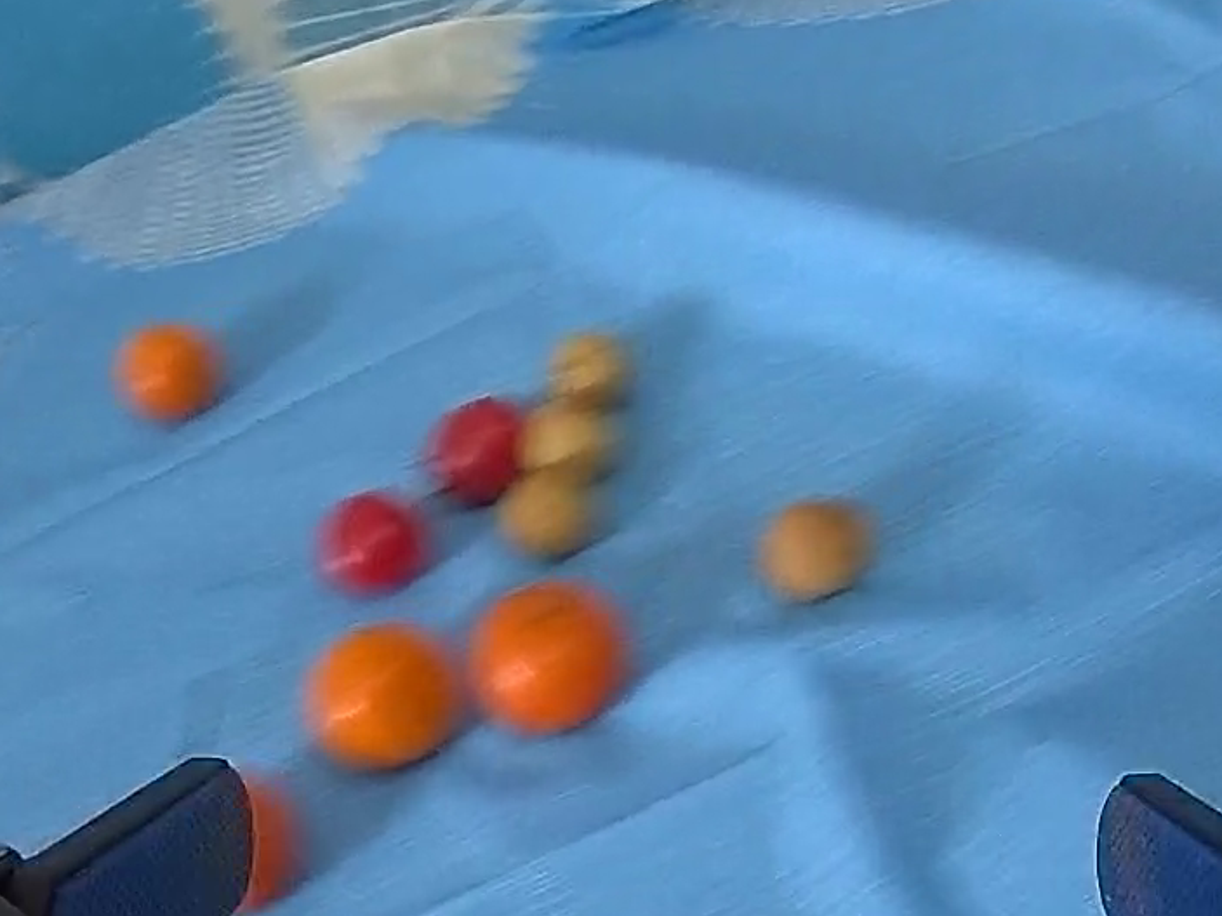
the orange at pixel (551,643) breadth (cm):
4
